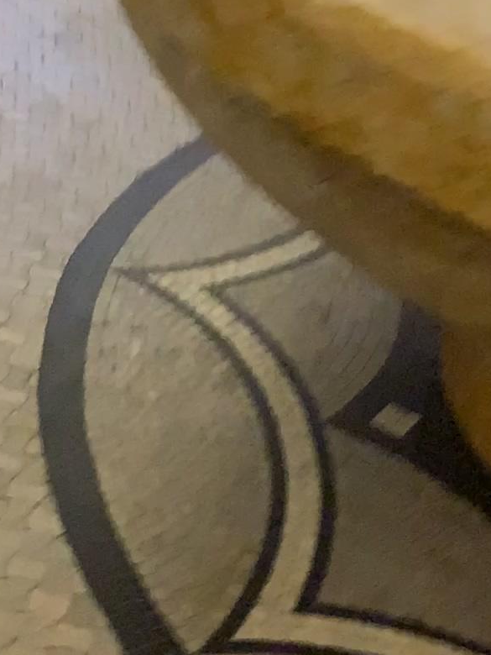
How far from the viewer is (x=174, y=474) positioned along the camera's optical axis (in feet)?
5.25

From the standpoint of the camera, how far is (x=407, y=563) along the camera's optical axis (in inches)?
59.9

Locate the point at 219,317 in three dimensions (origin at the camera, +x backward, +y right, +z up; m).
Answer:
(-1.86, -0.04, 0.01)

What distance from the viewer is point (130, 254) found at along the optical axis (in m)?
1.96

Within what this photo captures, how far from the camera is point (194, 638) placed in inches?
55.3

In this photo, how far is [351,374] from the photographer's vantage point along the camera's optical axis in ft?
5.87

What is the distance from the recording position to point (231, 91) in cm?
100

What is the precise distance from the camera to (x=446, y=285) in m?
0.92

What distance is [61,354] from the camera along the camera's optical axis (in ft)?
5.77

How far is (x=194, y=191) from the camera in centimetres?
208

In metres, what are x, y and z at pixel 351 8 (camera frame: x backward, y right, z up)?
(-0.82, 0.06, 0.19)
